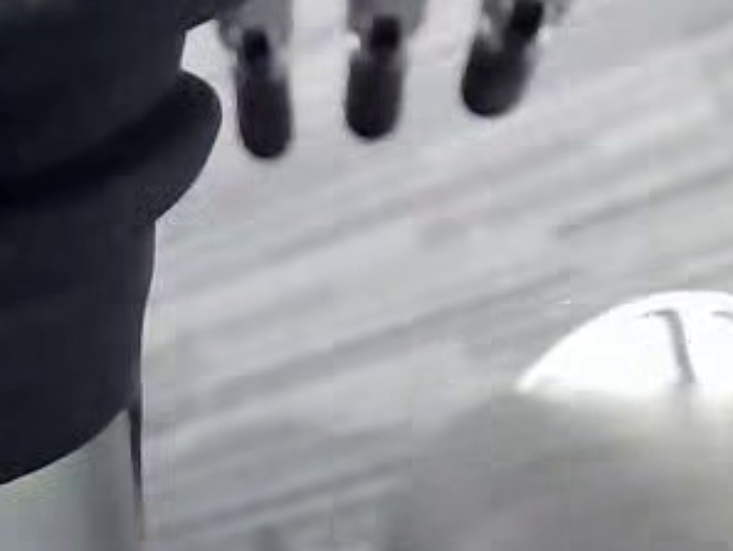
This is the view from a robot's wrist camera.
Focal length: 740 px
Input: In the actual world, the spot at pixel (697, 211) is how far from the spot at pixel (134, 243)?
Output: 58.5 cm.
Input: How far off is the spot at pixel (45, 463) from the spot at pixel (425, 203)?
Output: 55.6 cm.
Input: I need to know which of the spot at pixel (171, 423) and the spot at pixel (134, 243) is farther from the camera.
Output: The spot at pixel (171, 423).
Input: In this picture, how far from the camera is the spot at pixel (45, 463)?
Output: 8.0 cm.
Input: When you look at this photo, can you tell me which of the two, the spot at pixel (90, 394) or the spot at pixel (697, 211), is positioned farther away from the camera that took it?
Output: The spot at pixel (697, 211).
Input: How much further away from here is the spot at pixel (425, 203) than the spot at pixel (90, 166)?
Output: 56.1 cm.
